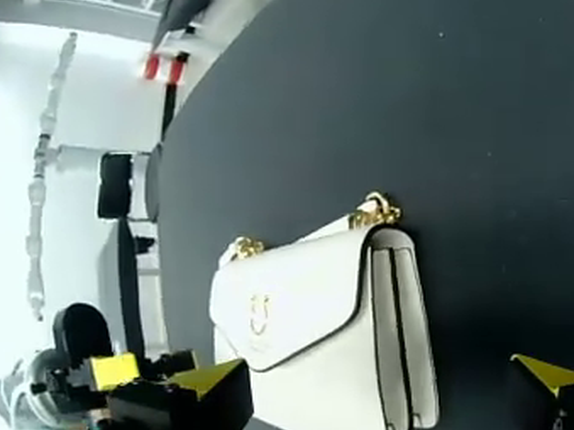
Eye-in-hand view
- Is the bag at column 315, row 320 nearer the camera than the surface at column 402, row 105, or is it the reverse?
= bag at column 315, row 320
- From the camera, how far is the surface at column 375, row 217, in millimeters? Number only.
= 220
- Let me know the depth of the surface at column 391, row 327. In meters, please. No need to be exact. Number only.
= 0.19
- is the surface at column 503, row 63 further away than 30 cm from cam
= no
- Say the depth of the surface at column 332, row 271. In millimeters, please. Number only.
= 194
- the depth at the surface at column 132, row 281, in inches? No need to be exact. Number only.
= 50
